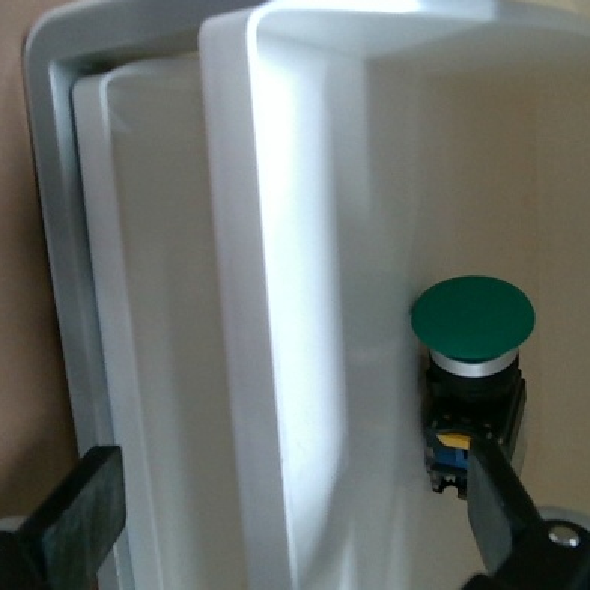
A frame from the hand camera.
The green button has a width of 39 mm.
